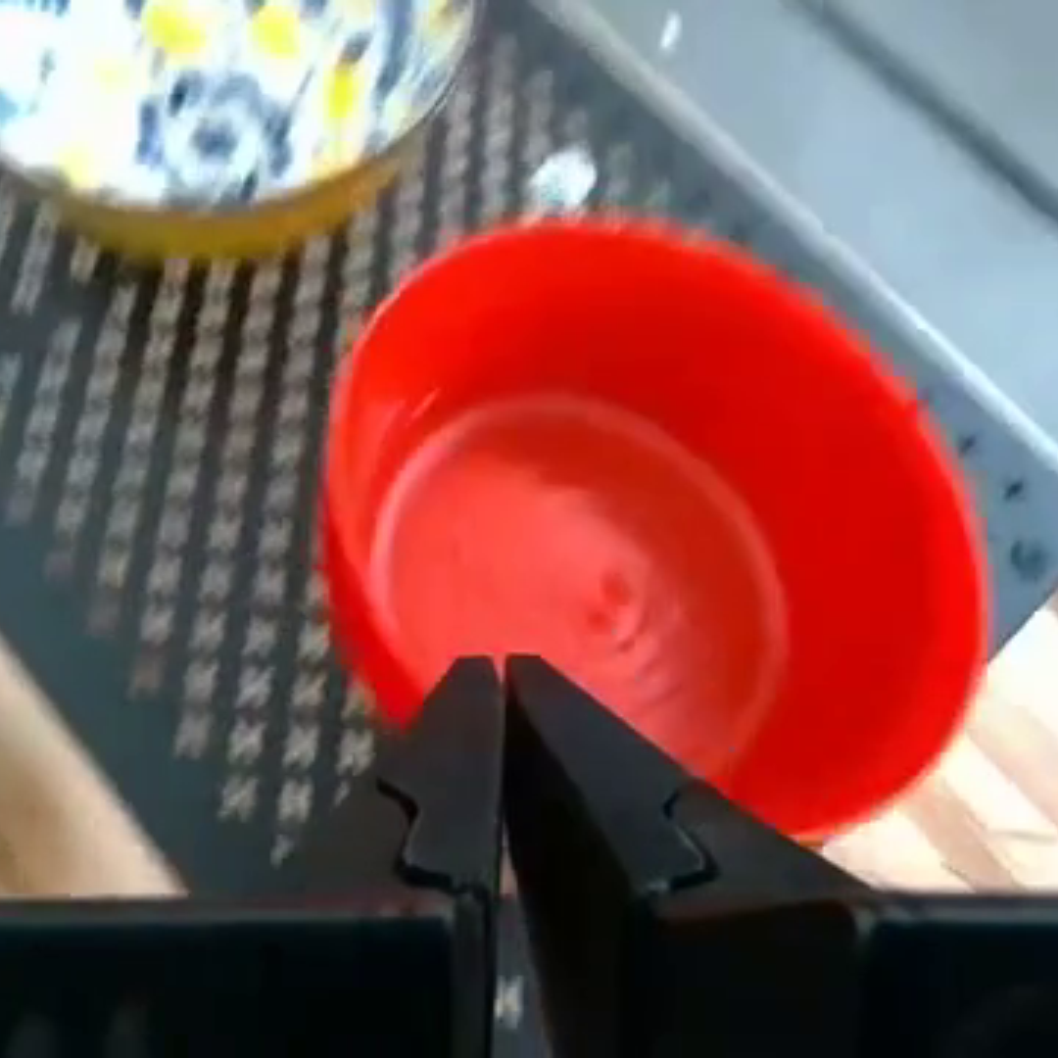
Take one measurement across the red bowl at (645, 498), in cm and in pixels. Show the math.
Physical span ≈ 12.3 cm
Edges: (330, 421), (984, 603)
Span in pixels = √((984 - 330)² + (603 - 421)²) = 679 px
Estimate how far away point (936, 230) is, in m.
1.615
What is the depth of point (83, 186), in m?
0.185
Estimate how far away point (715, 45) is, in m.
1.725
